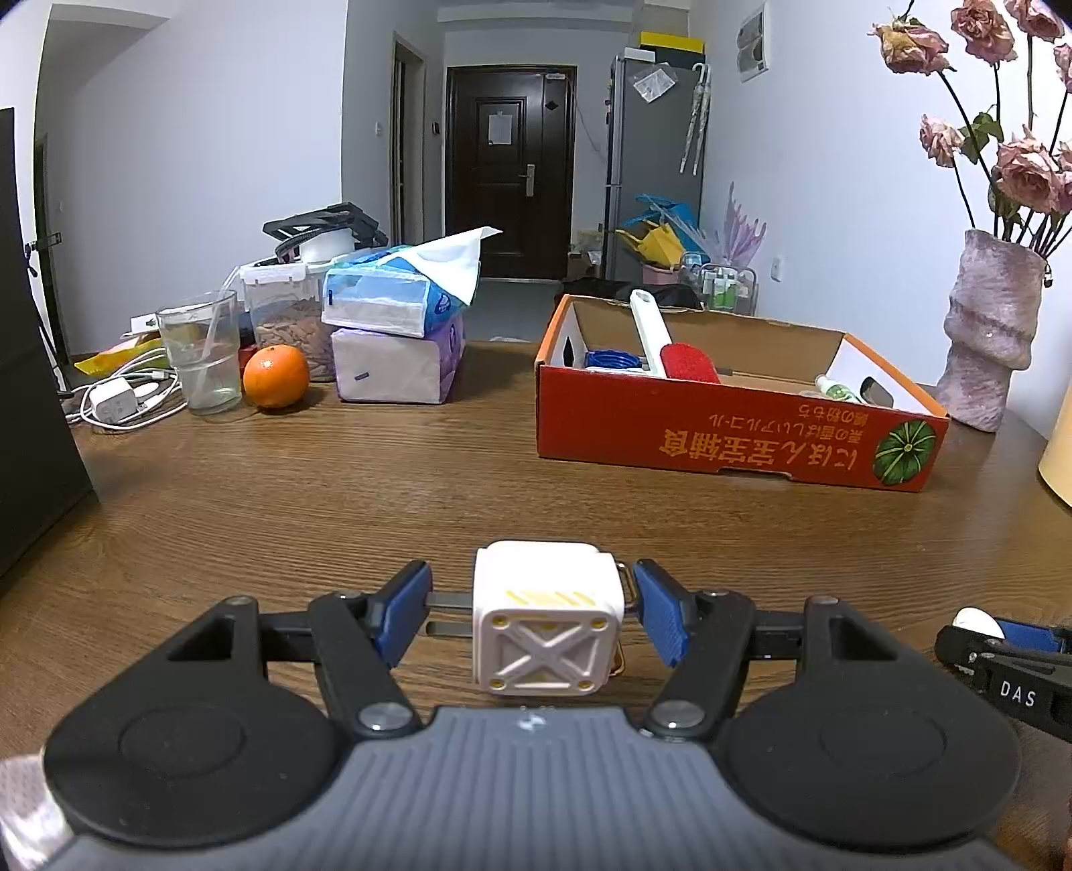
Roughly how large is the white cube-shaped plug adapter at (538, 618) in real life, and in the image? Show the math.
Actual size ≈ 3.9 cm
Opposite edges: (472, 618), (622, 618)
Size in pixels = 622 − 472 = 150 px
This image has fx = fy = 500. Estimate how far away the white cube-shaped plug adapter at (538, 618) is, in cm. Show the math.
Depth = focal length × actual size / size in pixels = 500 × 3.9 / 150 = 13.0 cm
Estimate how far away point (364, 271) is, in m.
0.381
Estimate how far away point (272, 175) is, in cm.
216.0
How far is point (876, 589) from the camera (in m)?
0.237
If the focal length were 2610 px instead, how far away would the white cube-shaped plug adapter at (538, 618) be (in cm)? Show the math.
Depth = focal length × actual size / size in pixels = 2610 × 3.9 / 150 = 67.9 cm
